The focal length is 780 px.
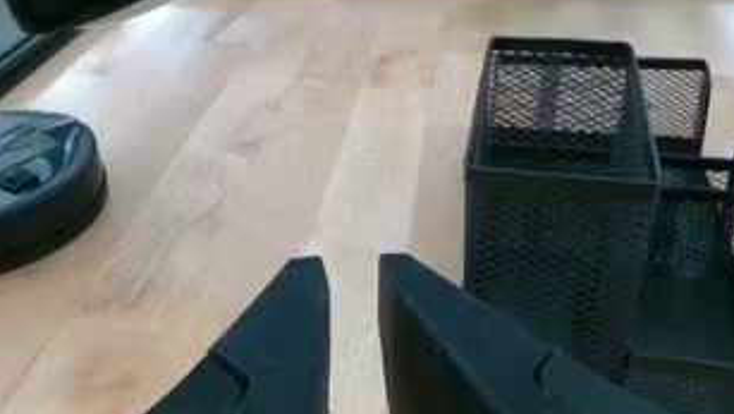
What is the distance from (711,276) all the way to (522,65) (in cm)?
11.5

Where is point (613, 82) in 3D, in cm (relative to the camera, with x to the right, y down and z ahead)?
(10.4, -5.4, 34.4)

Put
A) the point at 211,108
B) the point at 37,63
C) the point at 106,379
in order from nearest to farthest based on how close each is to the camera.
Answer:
the point at 106,379 → the point at 211,108 → the point at 37,63

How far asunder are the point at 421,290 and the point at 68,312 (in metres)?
0.274

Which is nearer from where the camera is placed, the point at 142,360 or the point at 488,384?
the point at 488,384

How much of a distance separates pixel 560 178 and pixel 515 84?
11.1 centimetres

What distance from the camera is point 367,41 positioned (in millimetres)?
577

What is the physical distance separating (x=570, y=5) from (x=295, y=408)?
61.1cm

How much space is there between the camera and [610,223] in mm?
262

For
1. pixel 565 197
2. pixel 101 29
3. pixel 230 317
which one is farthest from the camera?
pixel 101 29

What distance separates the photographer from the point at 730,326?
0.313m

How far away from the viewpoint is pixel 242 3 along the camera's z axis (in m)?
0.665

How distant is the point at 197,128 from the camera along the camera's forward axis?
0.473 metres

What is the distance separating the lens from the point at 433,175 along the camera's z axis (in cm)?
41.7

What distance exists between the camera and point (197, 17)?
2.099ft

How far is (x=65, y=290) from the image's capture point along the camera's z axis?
13.45 inches

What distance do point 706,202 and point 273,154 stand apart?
0.729ft

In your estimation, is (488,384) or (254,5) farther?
(254,5)

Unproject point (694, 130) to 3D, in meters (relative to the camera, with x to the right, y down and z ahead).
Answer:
(0.158, -0.038, 0.396)

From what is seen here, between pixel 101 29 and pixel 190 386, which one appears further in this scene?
pixel 101 29

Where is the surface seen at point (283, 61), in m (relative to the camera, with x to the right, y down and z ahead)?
(-0.062, -0.107, 0.557)

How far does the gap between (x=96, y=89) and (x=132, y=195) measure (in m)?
0.153

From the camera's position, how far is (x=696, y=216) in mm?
330
